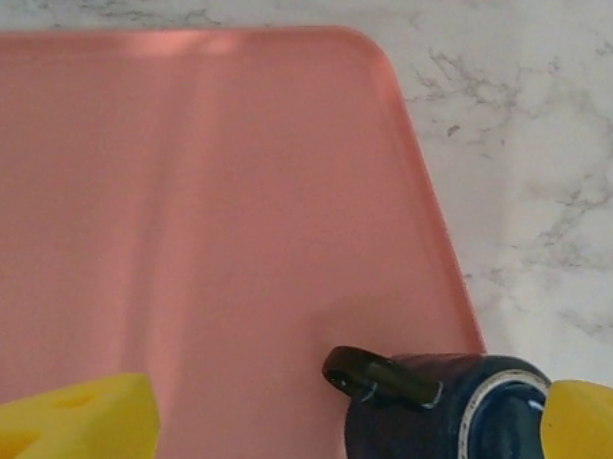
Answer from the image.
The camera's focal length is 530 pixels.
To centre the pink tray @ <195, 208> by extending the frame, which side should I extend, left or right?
left
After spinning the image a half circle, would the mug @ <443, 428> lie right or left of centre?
left
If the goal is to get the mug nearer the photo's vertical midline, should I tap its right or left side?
right
